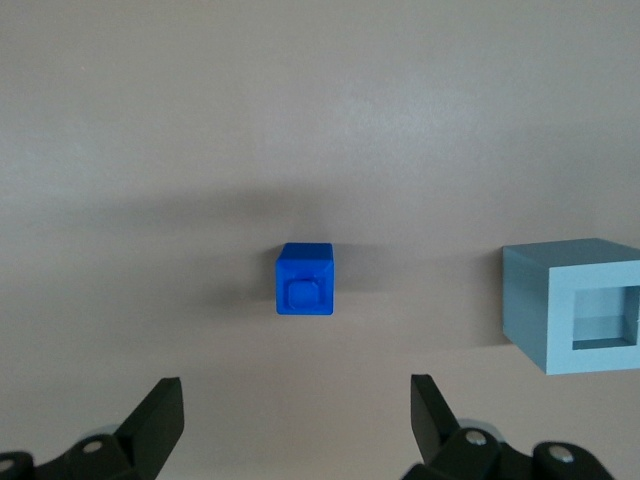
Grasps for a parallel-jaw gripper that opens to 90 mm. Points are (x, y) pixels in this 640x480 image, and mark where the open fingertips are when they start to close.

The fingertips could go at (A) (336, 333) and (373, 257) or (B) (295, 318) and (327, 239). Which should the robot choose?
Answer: B

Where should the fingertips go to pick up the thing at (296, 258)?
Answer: [[266, 279], [344, 279]]

